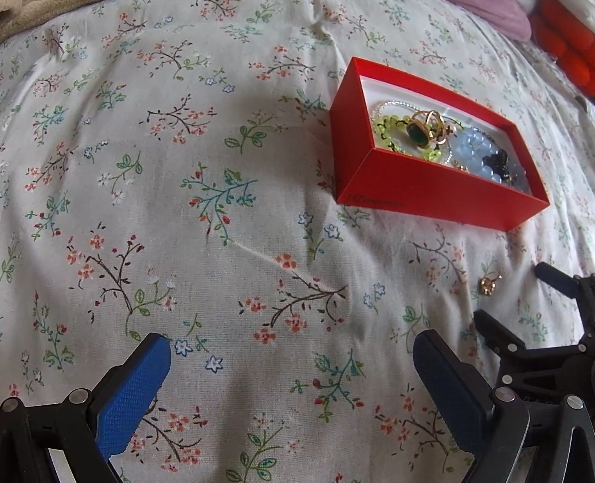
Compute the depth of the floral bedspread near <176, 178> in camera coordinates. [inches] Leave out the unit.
7

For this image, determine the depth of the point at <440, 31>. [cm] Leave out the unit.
29

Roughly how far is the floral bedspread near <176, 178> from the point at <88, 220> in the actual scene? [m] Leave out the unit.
0.07

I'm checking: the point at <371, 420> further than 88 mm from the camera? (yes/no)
yes

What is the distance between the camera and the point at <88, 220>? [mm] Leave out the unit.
151

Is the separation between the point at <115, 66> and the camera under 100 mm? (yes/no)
no

